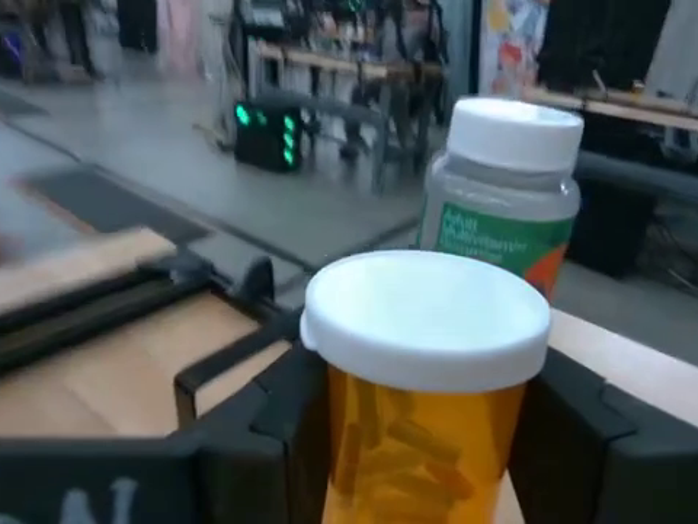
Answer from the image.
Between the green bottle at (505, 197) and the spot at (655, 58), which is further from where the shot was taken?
That would be the spot at (655, 58).
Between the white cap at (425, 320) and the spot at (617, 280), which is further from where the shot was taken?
That would be the spot at (617, 280).
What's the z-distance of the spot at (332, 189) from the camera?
About 295.1cm.
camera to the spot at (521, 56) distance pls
257.9cm.
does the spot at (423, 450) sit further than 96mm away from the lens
No
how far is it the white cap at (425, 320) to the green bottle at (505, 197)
Looks like 11.4cm.
